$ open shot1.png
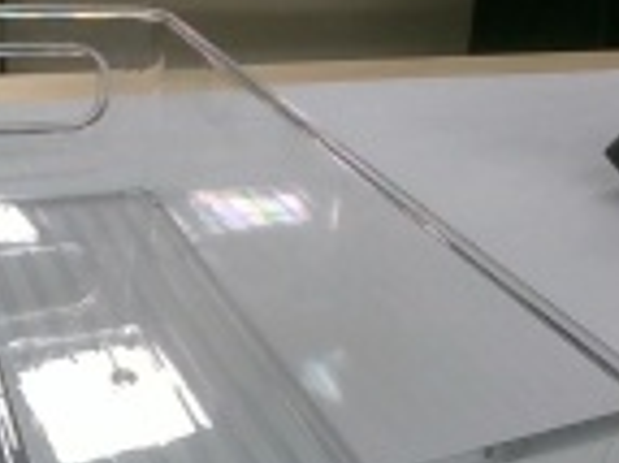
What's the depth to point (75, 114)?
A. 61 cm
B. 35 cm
B.

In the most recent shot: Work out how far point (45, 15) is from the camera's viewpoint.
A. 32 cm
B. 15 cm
A.

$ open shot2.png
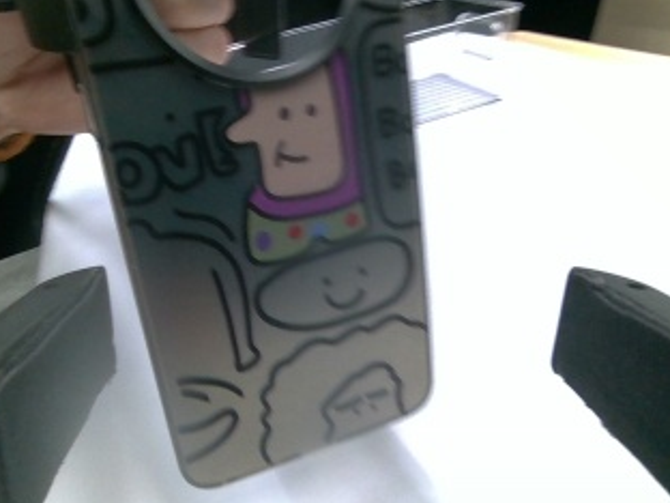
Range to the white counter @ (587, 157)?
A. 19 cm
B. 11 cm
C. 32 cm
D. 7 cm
C.

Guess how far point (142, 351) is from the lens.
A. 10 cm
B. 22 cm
B.

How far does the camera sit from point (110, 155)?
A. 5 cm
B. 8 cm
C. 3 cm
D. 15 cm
B.

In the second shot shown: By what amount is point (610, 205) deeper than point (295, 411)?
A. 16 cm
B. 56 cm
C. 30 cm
A.

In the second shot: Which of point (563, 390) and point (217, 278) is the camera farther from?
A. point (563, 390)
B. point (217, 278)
A.

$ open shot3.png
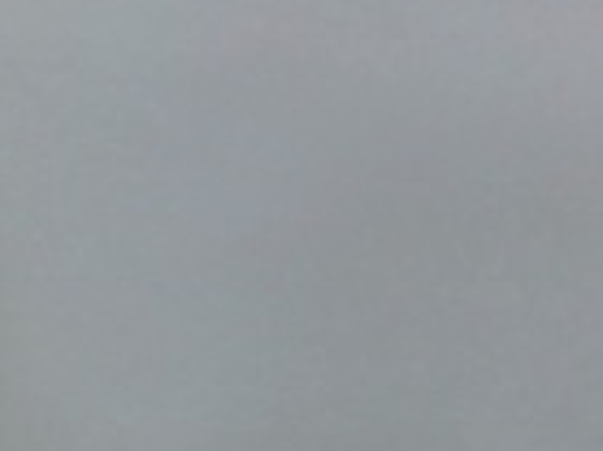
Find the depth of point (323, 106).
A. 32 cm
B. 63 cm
A.

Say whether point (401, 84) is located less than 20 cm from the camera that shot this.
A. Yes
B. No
B.

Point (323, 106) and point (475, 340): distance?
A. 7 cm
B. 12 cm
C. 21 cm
B.

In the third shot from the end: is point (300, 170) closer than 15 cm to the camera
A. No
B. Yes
A.

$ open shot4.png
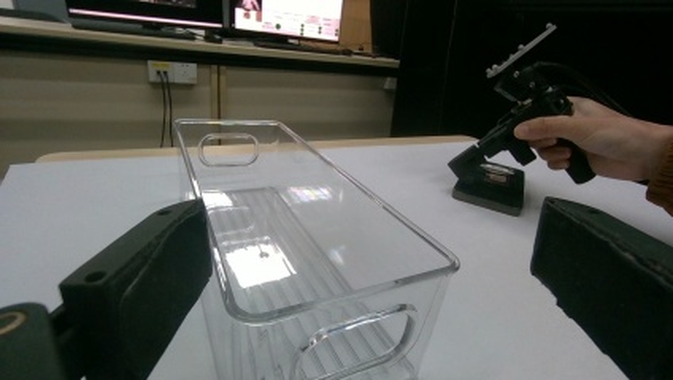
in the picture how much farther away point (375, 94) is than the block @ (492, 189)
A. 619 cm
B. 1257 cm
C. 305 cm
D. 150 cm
D.

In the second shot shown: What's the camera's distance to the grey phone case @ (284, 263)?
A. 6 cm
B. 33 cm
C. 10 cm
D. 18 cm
C.

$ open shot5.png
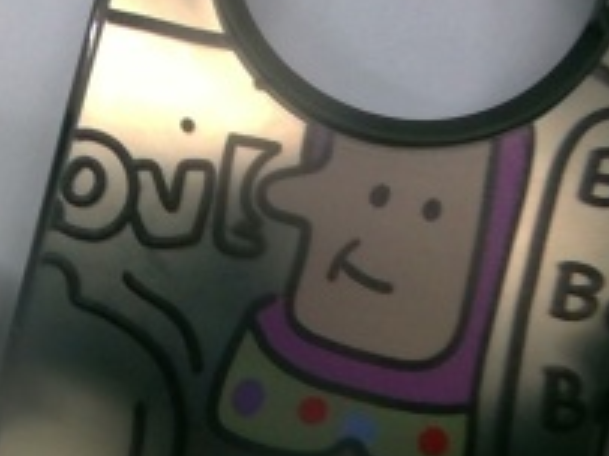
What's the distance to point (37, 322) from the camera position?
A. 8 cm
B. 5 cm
A.

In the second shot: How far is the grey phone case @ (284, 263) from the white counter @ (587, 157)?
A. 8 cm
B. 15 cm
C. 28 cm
C.

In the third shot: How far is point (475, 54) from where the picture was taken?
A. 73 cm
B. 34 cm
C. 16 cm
B.

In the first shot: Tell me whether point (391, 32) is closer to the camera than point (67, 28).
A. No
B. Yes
A.

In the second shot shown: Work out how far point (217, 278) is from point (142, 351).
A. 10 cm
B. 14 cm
B.

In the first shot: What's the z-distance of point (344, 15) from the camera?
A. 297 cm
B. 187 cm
B.

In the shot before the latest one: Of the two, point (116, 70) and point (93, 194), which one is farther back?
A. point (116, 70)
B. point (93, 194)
A.

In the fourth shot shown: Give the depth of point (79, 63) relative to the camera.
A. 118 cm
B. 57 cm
A.

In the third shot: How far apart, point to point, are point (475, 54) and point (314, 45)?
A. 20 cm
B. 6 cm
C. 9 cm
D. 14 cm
B.

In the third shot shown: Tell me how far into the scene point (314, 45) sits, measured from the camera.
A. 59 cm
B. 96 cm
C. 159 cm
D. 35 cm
D.

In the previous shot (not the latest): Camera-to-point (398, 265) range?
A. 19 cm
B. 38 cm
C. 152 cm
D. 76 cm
A.

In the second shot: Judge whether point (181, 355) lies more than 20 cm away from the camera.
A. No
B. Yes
A.

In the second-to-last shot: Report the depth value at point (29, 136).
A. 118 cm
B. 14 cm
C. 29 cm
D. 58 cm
A.

